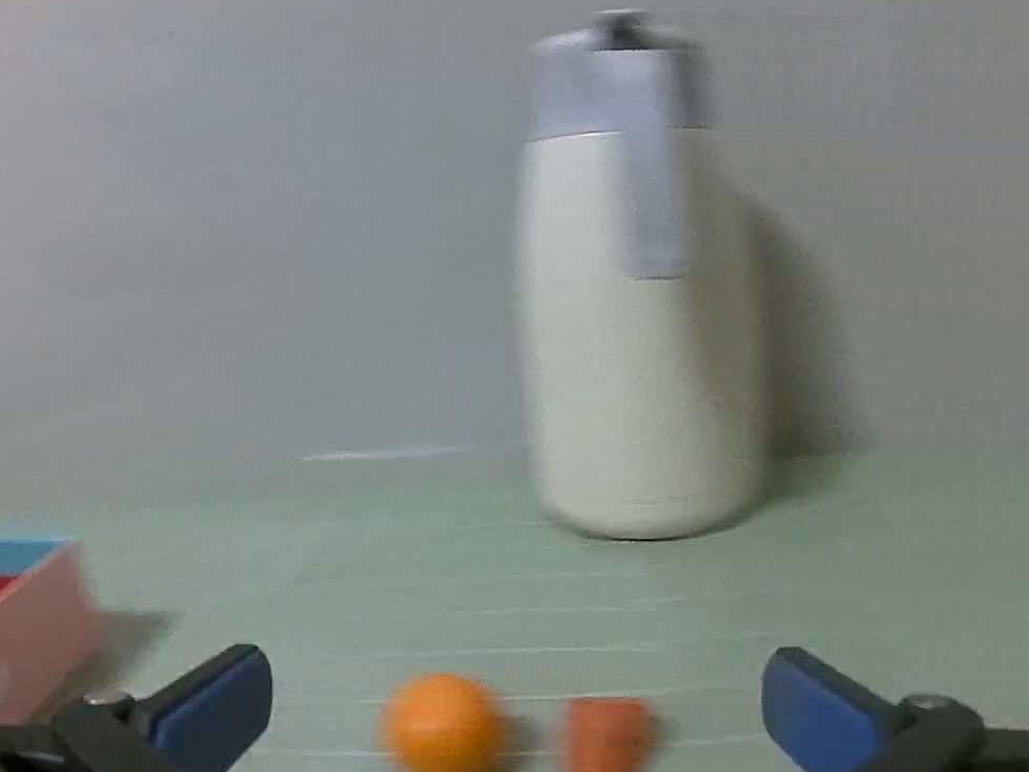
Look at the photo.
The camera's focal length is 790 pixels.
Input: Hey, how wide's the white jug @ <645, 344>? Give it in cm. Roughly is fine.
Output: 13
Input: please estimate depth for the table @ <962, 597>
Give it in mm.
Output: 312
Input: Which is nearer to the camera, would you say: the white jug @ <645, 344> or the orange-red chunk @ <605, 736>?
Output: orange-red chunk
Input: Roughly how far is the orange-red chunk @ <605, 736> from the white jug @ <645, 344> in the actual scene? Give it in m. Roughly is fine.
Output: 0.20
